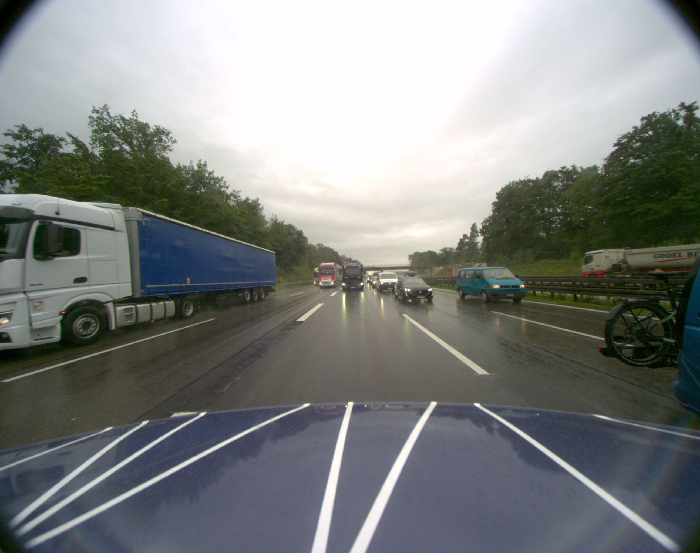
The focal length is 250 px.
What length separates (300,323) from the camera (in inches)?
360

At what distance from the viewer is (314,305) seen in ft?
48.4

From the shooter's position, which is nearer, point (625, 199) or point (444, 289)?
point (444, 289)

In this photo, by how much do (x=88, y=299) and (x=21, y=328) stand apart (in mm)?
1320

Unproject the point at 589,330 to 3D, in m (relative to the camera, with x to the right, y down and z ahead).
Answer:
(2.97, 0.64, 3.06)

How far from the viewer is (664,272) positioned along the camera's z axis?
2.35m

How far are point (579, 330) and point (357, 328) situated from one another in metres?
5.61

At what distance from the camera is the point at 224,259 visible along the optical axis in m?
12.9

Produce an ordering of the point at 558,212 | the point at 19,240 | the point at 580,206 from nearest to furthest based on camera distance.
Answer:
the point at 19,240, the point at 580,206, the point at 558,212

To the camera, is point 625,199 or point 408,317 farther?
point 625,199

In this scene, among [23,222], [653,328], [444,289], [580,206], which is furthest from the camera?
[580,206]

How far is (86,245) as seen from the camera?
6.41 metres

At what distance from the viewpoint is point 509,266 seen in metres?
60.2

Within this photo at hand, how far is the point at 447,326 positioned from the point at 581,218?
195 ft

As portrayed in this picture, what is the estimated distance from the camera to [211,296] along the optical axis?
11.7 metres

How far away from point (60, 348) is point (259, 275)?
11.9 m

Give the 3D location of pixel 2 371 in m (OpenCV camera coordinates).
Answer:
(-7.18, 1.90, 5.05)

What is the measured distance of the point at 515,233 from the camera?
218 ft

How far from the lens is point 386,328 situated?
781 cm

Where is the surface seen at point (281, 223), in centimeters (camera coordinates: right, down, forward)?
(-1658, -1308, 5812)

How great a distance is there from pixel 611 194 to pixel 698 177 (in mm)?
10364

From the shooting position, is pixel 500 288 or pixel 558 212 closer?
pixel 500 288

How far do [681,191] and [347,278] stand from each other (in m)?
48.4
